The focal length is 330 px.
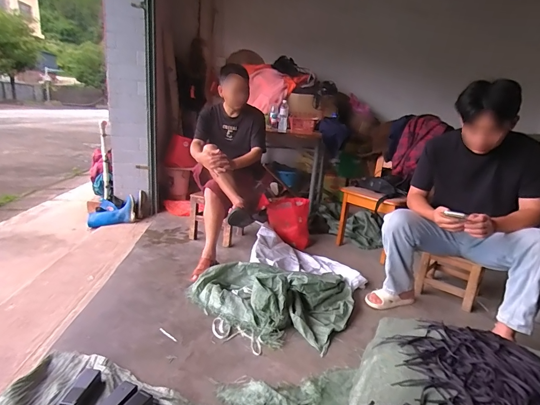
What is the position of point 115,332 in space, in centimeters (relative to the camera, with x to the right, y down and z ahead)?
(-62.5, 52.6, 133.0)

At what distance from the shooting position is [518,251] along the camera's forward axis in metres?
1.308

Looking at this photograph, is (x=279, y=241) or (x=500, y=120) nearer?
(x=500, y=120)

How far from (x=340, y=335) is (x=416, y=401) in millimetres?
702

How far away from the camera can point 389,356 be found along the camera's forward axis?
891mm

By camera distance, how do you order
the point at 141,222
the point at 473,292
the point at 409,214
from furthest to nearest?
the point at 141,222, the point at 473,292, the point at 409,214

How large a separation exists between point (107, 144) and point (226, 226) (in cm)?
119.3

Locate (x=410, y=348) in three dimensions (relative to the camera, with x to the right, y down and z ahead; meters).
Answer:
(0.381, 0.394, 0.895)

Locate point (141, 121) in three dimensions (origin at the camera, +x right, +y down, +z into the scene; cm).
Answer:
(-101.4, -64.0, 260.2)

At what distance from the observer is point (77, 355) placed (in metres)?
1.184

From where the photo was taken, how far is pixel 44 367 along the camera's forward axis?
43.21 inches

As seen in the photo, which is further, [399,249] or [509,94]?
[399,249]

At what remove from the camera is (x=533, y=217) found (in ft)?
4.631

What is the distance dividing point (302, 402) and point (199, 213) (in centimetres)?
148.3

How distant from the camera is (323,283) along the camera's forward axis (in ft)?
5.414

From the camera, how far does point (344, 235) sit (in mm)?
2595

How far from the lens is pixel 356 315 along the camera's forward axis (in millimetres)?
1659

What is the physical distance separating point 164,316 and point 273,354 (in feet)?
1.675

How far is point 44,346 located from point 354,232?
2131 mm

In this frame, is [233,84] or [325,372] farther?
[233,84]

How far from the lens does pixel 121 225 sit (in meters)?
2.469

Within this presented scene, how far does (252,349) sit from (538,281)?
3.670 feet

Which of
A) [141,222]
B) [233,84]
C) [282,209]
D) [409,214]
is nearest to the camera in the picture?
[409,214]
